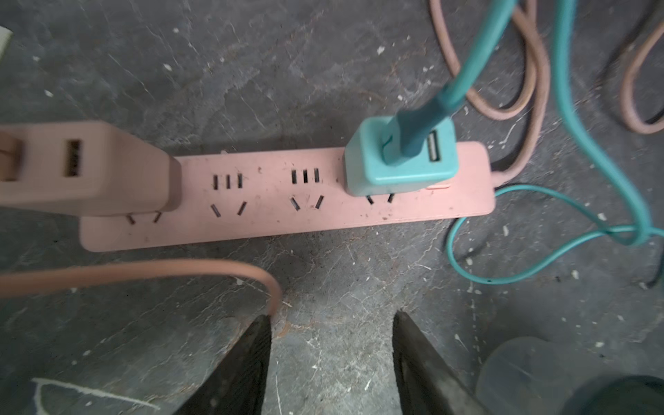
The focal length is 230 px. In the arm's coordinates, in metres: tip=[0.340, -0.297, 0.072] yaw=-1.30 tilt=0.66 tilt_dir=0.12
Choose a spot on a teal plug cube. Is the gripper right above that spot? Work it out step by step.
Teal plug cube: pixel (372, 176)
Spot straight below the gripper: (321, 299)
Gap right in the picture ~ 0.015 m
Gap up in the picture ~ 0.056 m
Picture right, in the arm's axes = (cos(yaw), sin(yaw)) = (cos(-1.30), sin(-1.30)) = (0.267, -0.964)
Picture up, in the arm's axes = (-sin(yaw), cos(yaw)) = (0.964, 0.267)
Move = gap right * picture right + gap up * picture up = 0.015 * (0.267, -0.964) + 0.056 * (0.964, 0.267) = (0.058, 0.000) m
New position = tip + move = (0.340, -0.297) + (0.058, 0.000) = (0.398, -0.297) m
Distance to move = sqrt(0.058**2 + 0.000**2) = 0.058 m
Lined up (within 0.02 m)? 0.058 >= 0.02, so no
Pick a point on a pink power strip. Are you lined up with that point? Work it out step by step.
Pink power strip: pixel (266, 193)
Spot straight below the gripper: (321, 299)
Gap right in the picture ~ -0.032 m
Gap up in the picture ~ 0.058 m
Picture right, in the arm's axes = (cos(yaw), sin(yaw)) = (cos(-1.30), sin(-1.30)) = (0.267, -0.964)
Picture up, in the arm's axes = (-sin(yaw), cos(yaw)) = (0.964, 0.267)
Move = gap right * picture right + gap up * picture up = -0.032 * (0.267, -0.964) + 0.058 * (0.964, 0.267) = (0.047, 0.046) m
New position = tip + move = (0.340, -0.297) + (0.047, 0.046) = (0.387, -0.251) m
Distance to move = sqrt(0.047**2 + 0.046**2) = 0.066 m
Lined up (within 0.02 m)? 0.066 >= 0.02, so no
